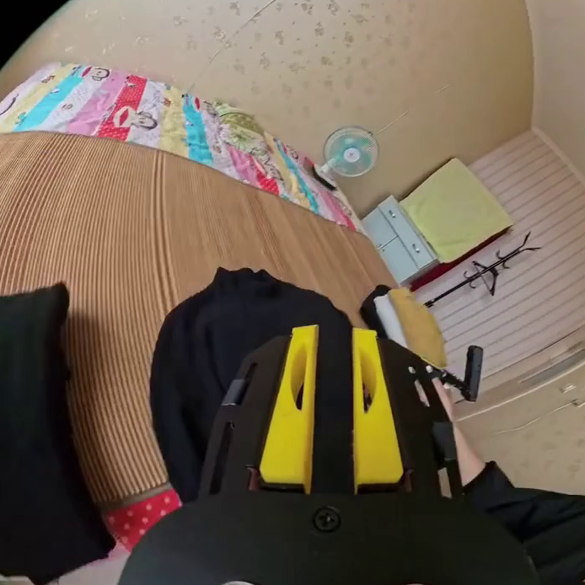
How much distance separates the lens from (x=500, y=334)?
2371 millimetres

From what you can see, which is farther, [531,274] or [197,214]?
[531,274]

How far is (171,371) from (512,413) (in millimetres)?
2409

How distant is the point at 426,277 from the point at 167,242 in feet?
10.712

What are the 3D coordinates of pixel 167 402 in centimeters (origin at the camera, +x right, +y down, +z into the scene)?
(-20.4, 16.0, 32.3)

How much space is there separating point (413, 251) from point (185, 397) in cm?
305.9

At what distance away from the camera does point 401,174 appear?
2.701 meters

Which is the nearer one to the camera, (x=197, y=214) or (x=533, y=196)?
(x=197, y=214)

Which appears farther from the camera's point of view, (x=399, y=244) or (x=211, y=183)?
(x=399, y=244)

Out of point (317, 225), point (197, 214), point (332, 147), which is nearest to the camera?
point (197, 214)

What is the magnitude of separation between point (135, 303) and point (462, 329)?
362.2 cm

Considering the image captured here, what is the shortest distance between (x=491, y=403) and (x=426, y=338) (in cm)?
199.2

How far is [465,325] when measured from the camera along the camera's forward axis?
8.986ft

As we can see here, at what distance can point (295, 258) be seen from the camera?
94.3cm

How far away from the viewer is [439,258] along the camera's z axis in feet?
8.865

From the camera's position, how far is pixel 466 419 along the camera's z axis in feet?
5.755

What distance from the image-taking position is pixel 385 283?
58.29 inches

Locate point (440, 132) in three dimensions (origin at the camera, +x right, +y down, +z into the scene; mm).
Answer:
(1600, -2002, 2136)

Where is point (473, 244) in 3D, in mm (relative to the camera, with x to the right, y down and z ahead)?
(2217, -715, 2404)

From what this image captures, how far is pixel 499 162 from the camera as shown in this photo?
2.318 meters

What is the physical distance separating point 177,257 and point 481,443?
2207 millimetres

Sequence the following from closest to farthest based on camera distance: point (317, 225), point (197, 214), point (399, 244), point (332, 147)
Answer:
point (197, 214), point (317, 225), point (332, 147), point (399, 244)

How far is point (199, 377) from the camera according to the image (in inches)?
14.48
